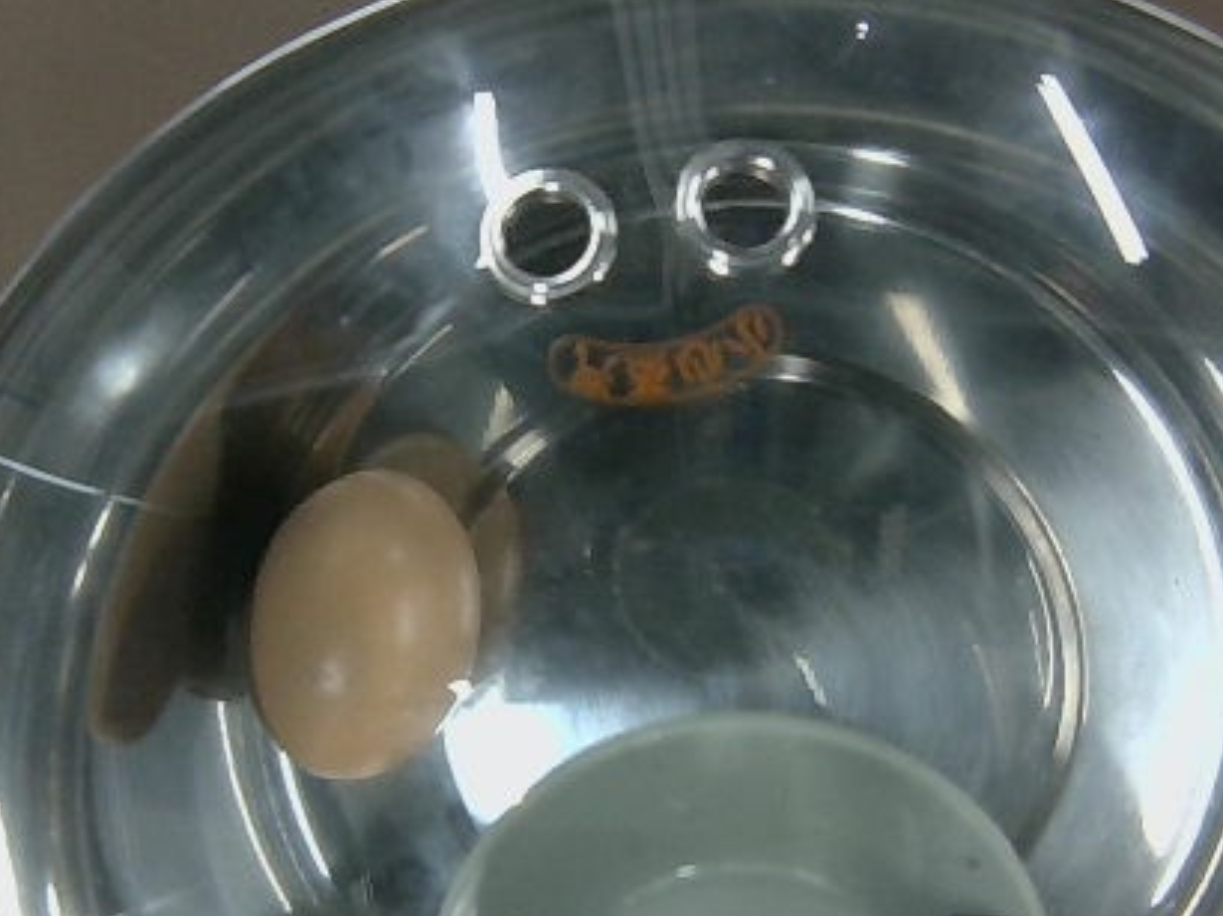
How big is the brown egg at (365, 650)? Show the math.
Real size ≈ 5.6 cm
Edges: (365, 472), (365, 774)
Size in the image = 774 − 472 = 302 px
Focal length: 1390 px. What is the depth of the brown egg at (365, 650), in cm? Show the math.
Depth = focal length × real size / size in the image = 1390 × 5.6 / 302 = 25.8 cm
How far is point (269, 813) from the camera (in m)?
0.262
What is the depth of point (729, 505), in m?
0.283
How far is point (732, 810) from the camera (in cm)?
15.5
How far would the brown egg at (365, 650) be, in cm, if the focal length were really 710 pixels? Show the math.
Depth = focal length × real size / size in the image = 710 × 5.6 / 302 = 13.2 cm
